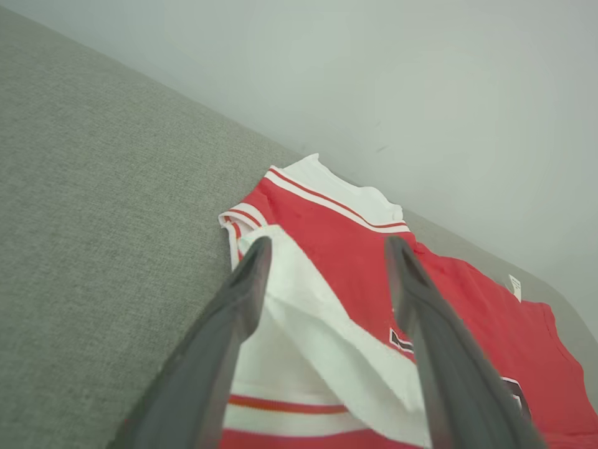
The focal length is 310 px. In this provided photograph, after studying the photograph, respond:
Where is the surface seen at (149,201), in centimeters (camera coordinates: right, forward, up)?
(-9.5, 19.9, 1.5)

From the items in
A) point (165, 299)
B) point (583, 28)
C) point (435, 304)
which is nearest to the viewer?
point (435, 304)

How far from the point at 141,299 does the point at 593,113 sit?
27.66 inches

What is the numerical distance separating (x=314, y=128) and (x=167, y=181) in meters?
0.354

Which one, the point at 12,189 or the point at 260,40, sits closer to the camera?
the point at 12,189

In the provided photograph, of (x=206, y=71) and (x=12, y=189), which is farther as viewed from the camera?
(x=206, y=71)

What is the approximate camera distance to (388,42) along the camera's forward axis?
0.434 metres

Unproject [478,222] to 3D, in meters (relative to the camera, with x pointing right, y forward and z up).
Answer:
(0.391, 0.623, 0.005)

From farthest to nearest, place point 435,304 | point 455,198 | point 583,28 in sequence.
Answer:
point 455,198 → point 583,28 → point 435,304

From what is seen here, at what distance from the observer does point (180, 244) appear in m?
0.189

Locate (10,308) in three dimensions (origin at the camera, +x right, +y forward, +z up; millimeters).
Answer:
(-122, 130, -35)

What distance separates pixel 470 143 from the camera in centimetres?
51.6

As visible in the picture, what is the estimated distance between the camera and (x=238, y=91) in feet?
1.620

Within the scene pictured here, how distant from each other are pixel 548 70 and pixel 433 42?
0.196m

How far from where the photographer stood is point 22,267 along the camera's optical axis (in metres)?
0.142

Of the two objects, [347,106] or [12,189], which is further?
[347,106]

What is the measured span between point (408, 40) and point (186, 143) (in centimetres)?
36.3

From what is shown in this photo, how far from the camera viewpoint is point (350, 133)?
0.524 meters

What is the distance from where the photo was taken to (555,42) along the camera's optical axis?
0.411 metres

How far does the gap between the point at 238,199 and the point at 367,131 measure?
0.354 metres

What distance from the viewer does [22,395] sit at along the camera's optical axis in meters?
0.114

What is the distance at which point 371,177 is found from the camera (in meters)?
0.574

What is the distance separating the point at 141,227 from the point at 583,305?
3.690ft
